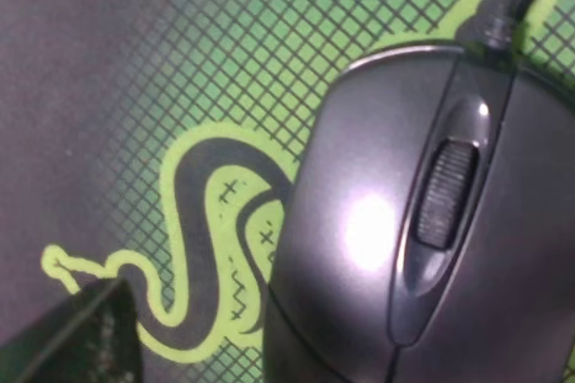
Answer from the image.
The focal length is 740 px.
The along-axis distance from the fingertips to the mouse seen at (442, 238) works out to 0.5 in.
